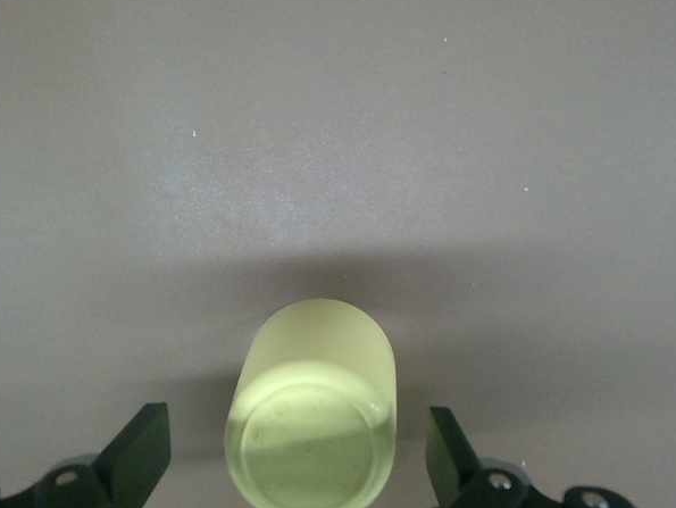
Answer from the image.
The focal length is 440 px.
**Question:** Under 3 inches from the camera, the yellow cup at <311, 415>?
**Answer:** no

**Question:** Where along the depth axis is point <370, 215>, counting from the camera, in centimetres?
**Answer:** 21.7 centimetres

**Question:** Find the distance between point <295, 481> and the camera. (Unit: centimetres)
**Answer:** 14.1 centimetres

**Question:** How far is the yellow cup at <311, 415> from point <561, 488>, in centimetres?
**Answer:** 16.2 centimetres

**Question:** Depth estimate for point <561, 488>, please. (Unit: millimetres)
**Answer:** 222 millimetres

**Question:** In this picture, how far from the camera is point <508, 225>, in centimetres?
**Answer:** 21.7 centimetres

